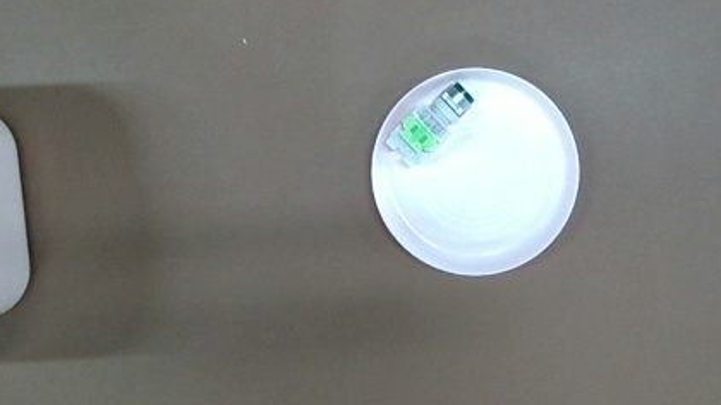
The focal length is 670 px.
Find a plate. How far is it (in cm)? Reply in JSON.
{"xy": [479, 208], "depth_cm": 60.8}
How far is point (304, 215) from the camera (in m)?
0.615
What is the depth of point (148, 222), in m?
0.619
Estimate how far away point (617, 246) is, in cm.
61.2
